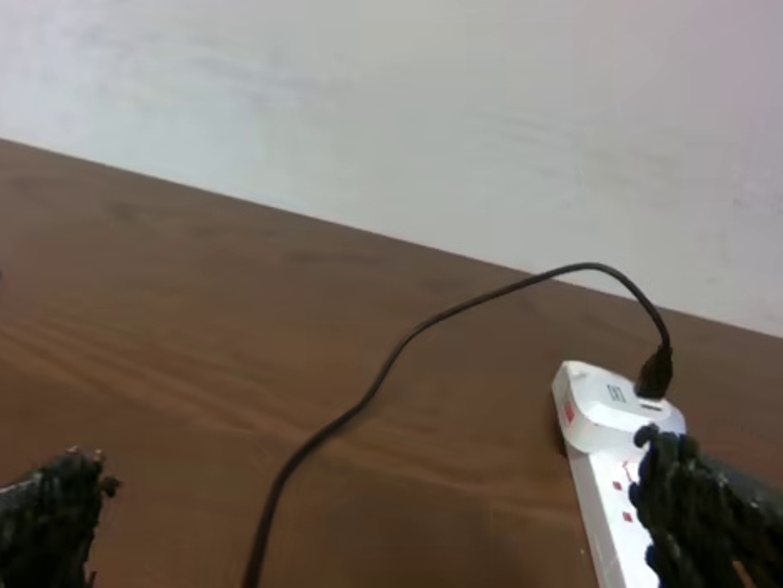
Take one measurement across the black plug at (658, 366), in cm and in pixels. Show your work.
Real span ≈ 3.5 cm
Edge pixels: (646, 398), (667, 347)
Span in pixels = √((667 - 646)² + (398 - 347)²) = 55 px
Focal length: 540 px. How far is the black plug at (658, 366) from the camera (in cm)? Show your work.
Distance = focal length · real span / span in pixels = 540 · 3.5 / 55 = 34.4 cm
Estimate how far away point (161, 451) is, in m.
0.304
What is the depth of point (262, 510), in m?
0.283
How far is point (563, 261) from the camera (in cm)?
60.5
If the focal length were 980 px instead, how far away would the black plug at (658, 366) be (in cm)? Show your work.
Distance = focal length · real span / span in pixels = 980 · 3.5 / 55 = 62.4 cm
